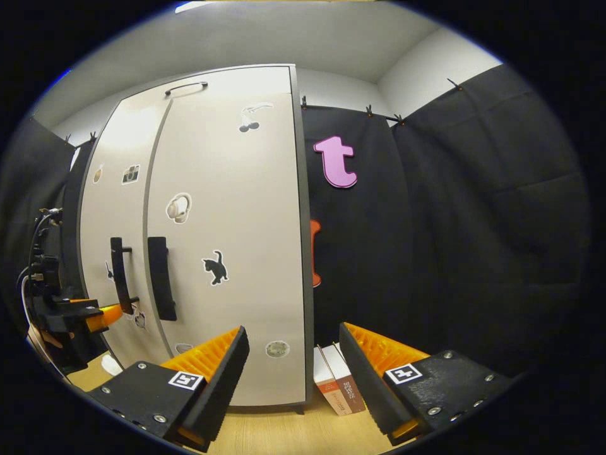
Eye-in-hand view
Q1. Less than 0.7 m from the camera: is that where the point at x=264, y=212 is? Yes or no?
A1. yes

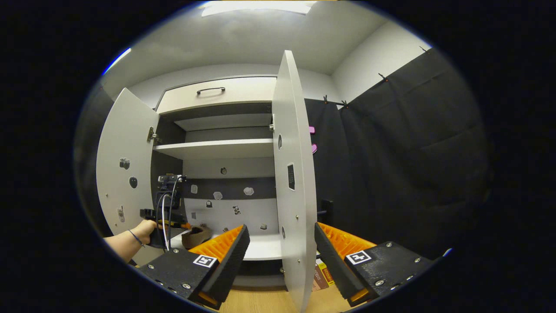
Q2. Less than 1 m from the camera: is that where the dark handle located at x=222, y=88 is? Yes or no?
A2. yes

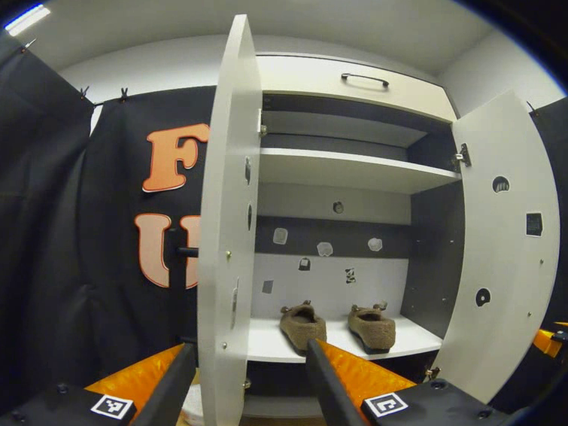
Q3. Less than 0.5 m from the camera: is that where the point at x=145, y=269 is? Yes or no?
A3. no

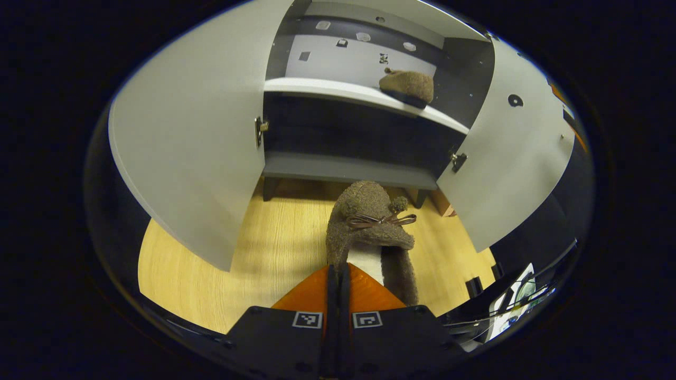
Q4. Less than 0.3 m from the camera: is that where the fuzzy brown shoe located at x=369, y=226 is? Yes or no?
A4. yes

